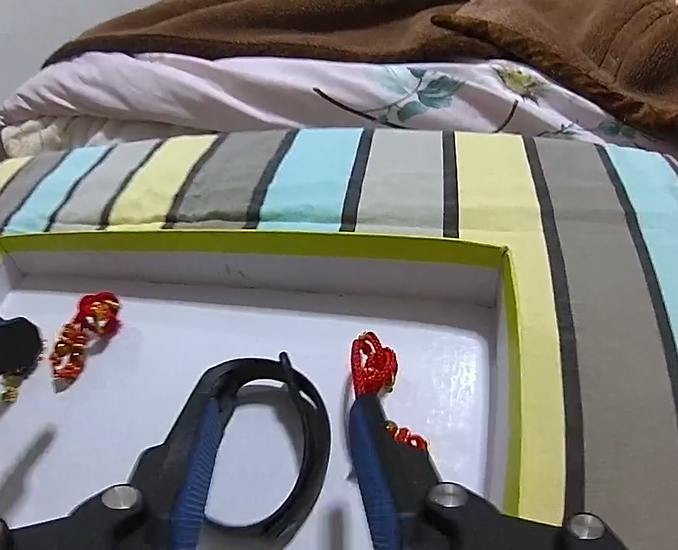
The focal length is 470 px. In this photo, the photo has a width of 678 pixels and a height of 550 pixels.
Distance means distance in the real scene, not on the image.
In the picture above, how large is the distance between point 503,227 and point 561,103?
0.799ft

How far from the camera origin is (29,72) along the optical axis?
42.70 inches

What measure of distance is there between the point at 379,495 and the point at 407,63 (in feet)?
1.624

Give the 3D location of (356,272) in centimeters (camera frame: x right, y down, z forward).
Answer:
(0.7, -0.1, 19.1)

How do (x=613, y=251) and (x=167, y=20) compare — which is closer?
(x=613, y=251)

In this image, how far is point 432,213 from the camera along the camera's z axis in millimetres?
231

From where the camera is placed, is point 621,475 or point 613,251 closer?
point 621,475

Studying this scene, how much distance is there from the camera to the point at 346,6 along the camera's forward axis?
571 mm

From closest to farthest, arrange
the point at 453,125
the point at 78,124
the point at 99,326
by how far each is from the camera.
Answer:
1. the point at 99,326
2. the point at 453,125
3. the point at 78,124

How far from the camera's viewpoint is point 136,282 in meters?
0.222

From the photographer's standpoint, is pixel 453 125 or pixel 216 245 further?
pixel 453 125

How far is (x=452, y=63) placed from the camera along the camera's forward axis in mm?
435

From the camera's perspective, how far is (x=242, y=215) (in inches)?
9.67

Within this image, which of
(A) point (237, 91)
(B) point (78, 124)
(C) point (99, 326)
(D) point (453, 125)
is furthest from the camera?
(B) point (78, 124)

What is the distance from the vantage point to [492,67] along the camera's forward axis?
41.2 cm

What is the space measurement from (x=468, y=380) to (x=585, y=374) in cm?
5.0

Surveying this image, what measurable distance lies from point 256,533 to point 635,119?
418 millimetres

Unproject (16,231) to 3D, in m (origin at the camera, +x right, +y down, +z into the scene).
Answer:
(-0.230, -0.034, 0.276)

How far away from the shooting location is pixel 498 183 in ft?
0.796

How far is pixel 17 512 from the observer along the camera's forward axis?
0.141 meters

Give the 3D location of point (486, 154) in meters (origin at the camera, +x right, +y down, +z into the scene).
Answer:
(0.089, -0.071, 0.262)

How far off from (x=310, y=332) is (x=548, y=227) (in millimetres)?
131

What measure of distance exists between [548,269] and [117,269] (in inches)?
8.33
